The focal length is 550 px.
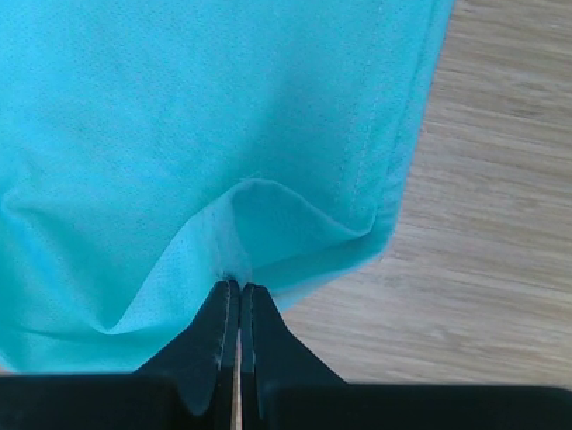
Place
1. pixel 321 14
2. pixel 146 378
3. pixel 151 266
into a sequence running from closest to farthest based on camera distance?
pixel 146 378, pixel 321 14, pixel 151 266

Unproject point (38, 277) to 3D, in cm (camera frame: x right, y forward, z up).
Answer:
(-9.9, 21.3, -2.5)

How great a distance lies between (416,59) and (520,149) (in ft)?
0.16

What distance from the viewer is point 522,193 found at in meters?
0.21

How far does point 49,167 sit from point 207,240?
0.229ft

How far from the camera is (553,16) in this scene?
189 millimetres

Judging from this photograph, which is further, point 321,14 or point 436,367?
point 436,367

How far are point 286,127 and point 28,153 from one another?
96 mm

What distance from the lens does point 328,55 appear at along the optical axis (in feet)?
0.63

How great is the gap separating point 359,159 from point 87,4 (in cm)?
10.9

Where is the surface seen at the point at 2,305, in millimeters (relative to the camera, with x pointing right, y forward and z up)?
(-114, 213, -36)

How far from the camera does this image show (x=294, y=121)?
198 millimetres

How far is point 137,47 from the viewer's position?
19.0 centimetres

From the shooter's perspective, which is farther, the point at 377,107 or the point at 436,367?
the point at 436,367

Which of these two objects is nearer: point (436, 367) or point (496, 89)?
point (496, 89)

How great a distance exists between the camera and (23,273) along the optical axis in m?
0.21

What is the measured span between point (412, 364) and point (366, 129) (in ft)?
0.32

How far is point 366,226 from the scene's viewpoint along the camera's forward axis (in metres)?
0.21

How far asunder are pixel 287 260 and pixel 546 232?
0.10 m

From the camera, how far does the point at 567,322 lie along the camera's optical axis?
220 mm

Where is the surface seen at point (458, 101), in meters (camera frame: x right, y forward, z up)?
(0.060, 0.197, 0.039)

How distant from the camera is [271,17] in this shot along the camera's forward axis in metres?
0.19

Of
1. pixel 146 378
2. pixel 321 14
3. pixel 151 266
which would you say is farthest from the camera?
pixel 151 266
